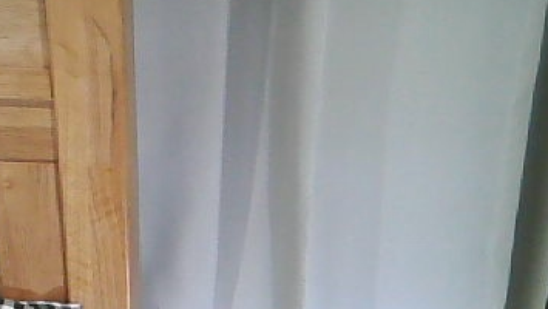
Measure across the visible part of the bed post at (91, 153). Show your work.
True size: about 6.6 cm
Edges: (58, 155), (134, 152)
Size in pixels = sqrt((134 - 58)^2 + (155 - 152)^2) = 76 px
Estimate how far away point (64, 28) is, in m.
0.630
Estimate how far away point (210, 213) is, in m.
0.843
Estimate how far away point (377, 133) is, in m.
0.834
